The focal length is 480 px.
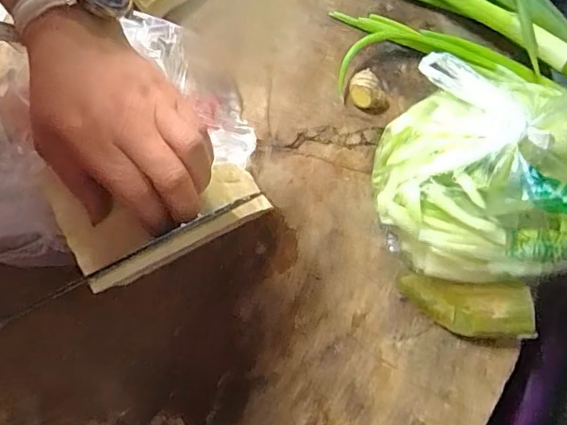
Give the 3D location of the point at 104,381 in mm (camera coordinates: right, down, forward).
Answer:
(-123, 116, 338)

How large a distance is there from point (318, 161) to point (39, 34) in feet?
0.654

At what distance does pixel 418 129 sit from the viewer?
30.2 cm

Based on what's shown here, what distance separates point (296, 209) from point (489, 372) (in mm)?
171

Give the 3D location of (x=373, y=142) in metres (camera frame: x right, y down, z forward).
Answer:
(0.069, -0.054, 0.360)

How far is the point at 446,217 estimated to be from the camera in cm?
29.4

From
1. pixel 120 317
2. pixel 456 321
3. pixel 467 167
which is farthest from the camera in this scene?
pixel 120 317

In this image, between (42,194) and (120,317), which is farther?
(120,317)

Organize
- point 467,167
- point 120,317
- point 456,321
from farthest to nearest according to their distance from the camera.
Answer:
1. point 120,317
2. point 456,321
3. point 467,167

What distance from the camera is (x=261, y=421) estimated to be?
331mm

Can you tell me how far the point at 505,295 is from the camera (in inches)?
11.70

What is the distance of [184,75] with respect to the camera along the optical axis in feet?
1.015

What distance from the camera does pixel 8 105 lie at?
11.81 inches

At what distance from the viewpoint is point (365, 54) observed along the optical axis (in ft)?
1.213

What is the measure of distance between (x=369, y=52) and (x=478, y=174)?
0.474 feet

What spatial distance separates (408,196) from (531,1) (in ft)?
0.605

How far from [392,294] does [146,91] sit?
0.213 m

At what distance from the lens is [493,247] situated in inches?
11.18

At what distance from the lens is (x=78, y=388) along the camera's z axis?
338 mm

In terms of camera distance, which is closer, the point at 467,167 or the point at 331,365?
the point at 467,167

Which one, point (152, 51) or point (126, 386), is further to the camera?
point (126, 386)

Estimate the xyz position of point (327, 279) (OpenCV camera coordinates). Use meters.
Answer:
(0.032, 0.047, 0.345)

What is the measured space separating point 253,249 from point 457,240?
0.139 meters
